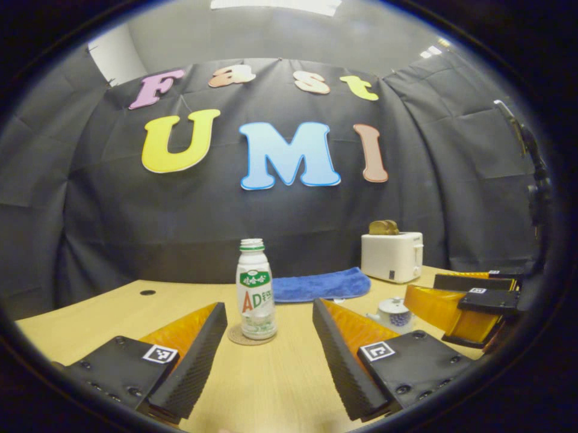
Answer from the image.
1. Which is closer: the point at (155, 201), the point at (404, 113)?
point at (155, 201)
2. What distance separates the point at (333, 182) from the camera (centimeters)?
69.0
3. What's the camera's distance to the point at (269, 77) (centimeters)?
71.0
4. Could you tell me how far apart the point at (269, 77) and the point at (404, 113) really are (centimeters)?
83.1
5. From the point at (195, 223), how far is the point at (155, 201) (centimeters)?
20.4
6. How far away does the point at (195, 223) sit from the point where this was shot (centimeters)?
63.3
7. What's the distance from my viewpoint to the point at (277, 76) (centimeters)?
71.6
